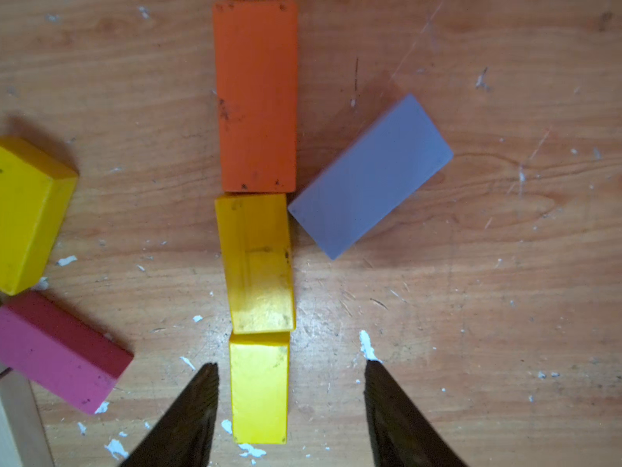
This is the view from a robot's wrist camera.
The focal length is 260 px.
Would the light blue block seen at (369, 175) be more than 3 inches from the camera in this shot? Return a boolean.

true

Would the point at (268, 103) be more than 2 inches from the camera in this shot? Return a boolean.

true

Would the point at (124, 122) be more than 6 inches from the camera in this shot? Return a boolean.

false

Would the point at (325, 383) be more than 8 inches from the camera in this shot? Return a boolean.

false

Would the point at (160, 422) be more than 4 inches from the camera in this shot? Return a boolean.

false

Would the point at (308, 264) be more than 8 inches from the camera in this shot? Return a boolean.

false

